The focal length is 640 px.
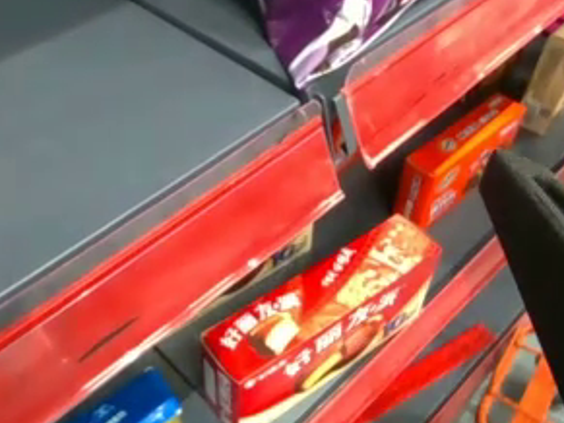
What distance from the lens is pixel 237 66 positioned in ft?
0.966

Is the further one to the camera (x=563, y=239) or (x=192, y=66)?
(x=192, y=66)

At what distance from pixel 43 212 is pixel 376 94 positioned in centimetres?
15.6

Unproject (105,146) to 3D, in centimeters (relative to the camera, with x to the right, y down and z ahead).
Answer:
(-7.2, -2.6, 25.4)

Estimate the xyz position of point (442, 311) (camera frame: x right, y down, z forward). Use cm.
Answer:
(16.9, 10.9, 74.2)

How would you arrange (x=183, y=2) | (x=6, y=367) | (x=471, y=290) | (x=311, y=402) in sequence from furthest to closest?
(x=471, y=290) → (x=311, y=402) → (x=183, y=2) → (x=6, y=367)

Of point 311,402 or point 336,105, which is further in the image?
point 311,402

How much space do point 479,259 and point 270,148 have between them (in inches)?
22.43

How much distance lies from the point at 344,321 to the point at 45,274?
40.6 centimetres

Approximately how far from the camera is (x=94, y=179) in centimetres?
24.1

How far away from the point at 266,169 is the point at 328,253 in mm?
504

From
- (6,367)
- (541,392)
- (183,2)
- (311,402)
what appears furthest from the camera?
(541,392)

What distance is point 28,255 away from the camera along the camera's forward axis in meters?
0.214

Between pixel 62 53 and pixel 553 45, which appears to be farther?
pixel 553 45

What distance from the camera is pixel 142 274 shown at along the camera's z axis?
23.1 cm

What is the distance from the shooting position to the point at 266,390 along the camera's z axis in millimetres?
562

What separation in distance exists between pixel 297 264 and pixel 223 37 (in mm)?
463

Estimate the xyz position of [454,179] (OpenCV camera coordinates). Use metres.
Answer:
(0.189, -0.036, 0.773)

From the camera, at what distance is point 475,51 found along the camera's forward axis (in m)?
0.352

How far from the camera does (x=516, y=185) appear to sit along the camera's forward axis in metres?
0.122

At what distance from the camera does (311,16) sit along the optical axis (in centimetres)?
27.8

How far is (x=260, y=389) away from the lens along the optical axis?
1.805 ft

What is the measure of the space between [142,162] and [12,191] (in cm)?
5.1
